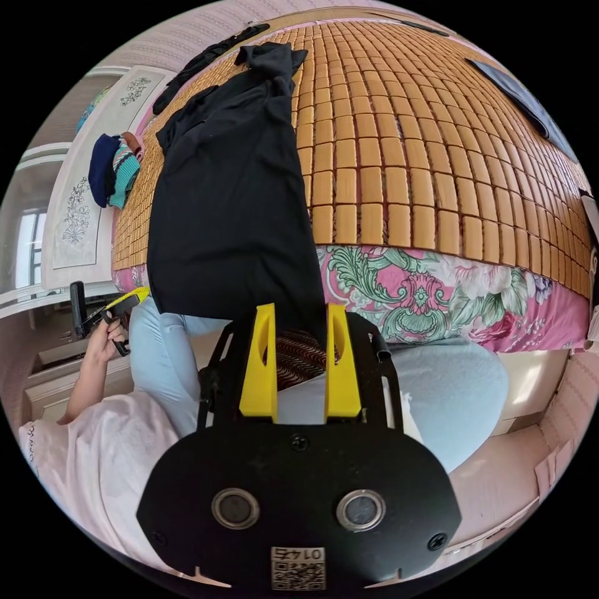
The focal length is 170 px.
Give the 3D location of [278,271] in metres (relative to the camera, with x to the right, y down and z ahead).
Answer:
(-0.022, -0.036, 0.186)

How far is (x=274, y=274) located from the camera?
0.620 ft

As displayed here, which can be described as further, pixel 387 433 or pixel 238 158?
pixel 238 158

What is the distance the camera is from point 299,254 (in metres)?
0.173

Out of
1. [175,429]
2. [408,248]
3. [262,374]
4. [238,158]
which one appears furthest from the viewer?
[175,429]

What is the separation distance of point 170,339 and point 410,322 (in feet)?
1.563

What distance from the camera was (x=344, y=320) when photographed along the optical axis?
98mm

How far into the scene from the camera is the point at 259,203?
17.6 cm

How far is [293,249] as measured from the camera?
17.4 centimetres

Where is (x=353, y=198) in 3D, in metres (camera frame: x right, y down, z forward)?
(0.051, -0.099, 0.141)

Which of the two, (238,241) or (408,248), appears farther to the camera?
(238,241)

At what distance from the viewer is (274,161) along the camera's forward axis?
0.512 ft

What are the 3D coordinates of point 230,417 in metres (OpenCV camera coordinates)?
(-0.025, 0.042, 0.054)

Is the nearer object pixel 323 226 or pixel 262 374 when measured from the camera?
pixel 262 374

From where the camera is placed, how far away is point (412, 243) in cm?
12.7

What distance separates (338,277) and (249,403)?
0.135 meters

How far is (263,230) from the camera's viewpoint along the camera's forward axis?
181 millimetres

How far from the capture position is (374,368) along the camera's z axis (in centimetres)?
7.2

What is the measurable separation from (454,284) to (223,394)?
191 millimetres

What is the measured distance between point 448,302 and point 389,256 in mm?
72

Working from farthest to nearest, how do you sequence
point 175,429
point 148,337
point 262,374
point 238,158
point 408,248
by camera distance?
point 148,337
point 175,429
point 238,158
point 408,248
point 262,374

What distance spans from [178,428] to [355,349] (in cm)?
34.1

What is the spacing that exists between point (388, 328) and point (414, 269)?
0.065 meters
